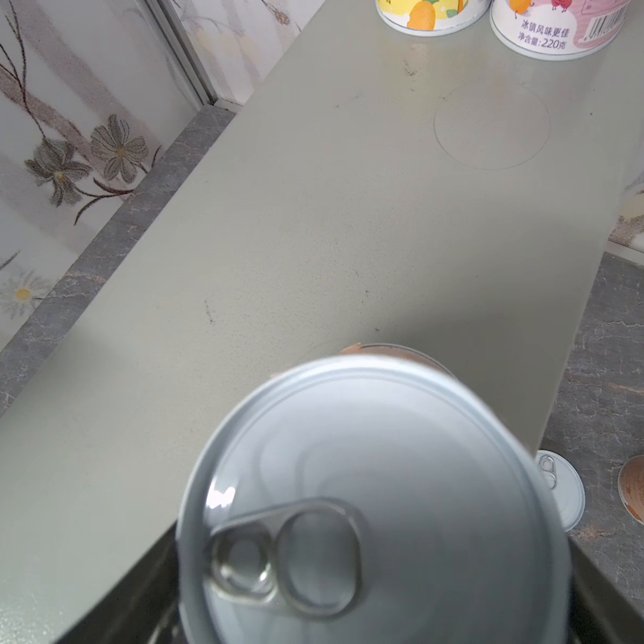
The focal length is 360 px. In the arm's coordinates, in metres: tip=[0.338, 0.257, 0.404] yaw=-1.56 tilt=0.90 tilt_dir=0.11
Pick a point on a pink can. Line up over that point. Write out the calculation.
Pink can: at (554, 30)
Going straight down, the gripper lands at: (374, 506)
Error right in the image ≈ 0.102 m
Error up in the image ≈ 0.212 m
Image right, in the arm's axes = (cos(yaw), sin(yaw)) = (cos(-1.56), sin(-1.56)) = (0.011, -1.000)
Image up, in the arm's axes = (-sin(yaw), cos(yaw)) = (1.000, 0.011)
Move = error right * image right + error up * image up = 0.102 * (0.011, -1.000) + 0.212 * (1.000, 0.011) = (0.213, -0.100) m
New position = tip + move = (0.338, 0.257) + (0.213, -0.100) = (0.551, 0.157) m
Length of the move = sqrt(0.213^2 + (-0.100)^2) = 0.235 m
Lined up already (within 0.02 m)? 0.235 >= 0.02, so no
